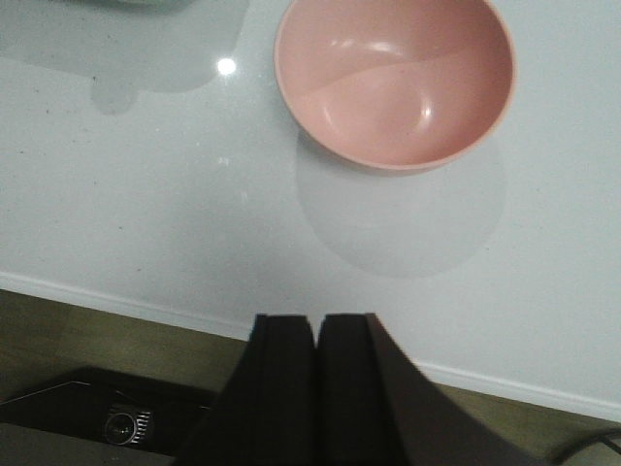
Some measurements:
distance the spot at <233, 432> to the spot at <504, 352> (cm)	24.1
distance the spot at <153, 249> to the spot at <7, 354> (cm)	103.3
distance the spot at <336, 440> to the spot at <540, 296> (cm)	25.0
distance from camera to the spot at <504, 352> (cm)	27.6
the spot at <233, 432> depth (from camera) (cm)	7.2
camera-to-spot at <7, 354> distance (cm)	108.1
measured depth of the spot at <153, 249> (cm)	28.6
